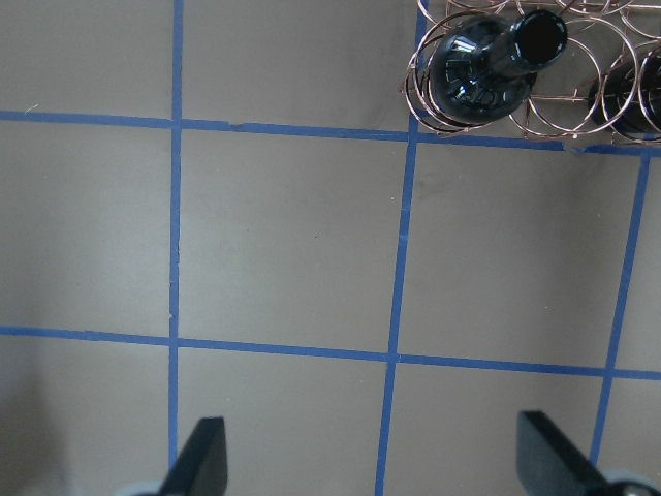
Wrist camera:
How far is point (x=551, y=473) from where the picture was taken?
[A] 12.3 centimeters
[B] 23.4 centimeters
A
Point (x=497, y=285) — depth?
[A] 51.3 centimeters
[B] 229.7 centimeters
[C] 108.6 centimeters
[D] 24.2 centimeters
A
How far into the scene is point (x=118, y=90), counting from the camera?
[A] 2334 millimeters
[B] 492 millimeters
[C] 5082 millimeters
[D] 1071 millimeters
B
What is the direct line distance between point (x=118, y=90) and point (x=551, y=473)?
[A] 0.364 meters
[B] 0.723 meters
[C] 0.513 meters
C
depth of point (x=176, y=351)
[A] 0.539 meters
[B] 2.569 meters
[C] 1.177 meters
A
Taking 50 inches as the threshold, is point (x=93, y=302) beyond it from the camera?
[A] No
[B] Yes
A
